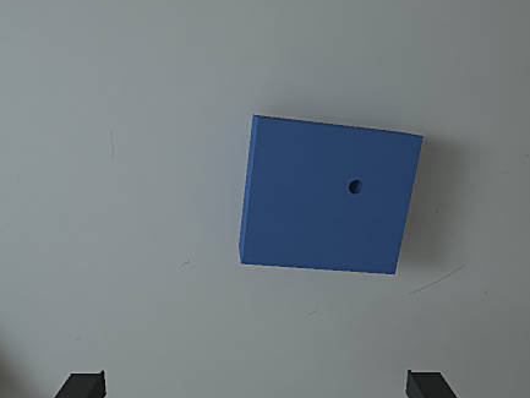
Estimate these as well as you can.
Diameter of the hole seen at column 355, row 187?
0.007 m.
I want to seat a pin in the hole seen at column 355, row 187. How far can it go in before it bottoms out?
0.008 m.
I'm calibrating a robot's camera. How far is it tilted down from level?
75°.
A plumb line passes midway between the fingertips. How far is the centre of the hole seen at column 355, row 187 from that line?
0.079 m.
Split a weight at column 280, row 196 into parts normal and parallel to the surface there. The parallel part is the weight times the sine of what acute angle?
0°.
